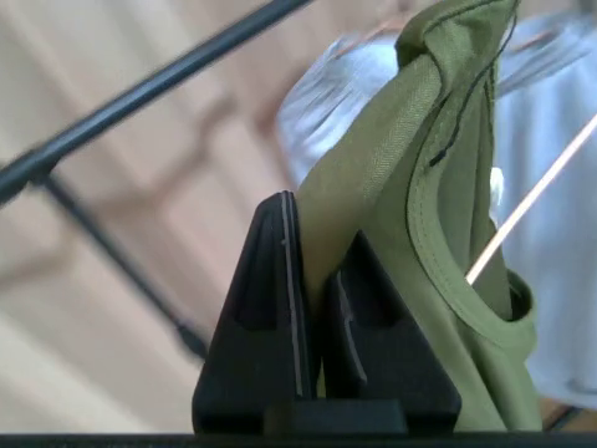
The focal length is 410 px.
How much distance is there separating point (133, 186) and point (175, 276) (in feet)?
0.571

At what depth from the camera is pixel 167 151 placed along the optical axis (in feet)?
2.013

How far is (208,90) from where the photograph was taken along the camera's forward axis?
52.9 centimetres

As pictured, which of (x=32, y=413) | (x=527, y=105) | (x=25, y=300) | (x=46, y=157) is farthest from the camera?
(x=32, y=413)

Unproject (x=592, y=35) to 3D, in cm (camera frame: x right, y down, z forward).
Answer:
(27.1, -17.5, 40.0)

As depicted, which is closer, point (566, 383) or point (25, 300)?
point (25, 300)

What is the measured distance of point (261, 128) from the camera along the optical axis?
622mm

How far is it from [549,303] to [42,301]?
76.6cm

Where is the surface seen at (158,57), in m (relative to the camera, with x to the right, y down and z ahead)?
(-0.174, -0.204, 0.490)

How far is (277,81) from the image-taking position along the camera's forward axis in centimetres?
63.8

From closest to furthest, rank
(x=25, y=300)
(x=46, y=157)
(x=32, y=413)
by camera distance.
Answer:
1. (x=46, y=157)
2. (x=25, y=300)
3. (x=32, y=413)

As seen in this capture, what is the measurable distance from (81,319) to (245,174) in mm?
361

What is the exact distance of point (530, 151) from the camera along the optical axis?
1.601 feet

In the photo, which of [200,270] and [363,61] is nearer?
[363,61]

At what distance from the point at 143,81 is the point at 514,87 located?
0.386 m

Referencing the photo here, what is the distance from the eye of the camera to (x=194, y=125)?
554 millimetres

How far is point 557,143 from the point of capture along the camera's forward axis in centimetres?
47.4

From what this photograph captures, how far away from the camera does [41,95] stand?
0.500 m

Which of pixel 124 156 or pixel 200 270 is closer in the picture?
pixel 124 156

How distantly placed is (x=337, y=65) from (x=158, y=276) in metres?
0.426

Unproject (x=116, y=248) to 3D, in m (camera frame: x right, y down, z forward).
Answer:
(-0.201, 0.026, 0.435)

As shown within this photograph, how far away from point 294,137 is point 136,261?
0.311 meters

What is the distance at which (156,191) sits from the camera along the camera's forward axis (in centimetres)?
64.9
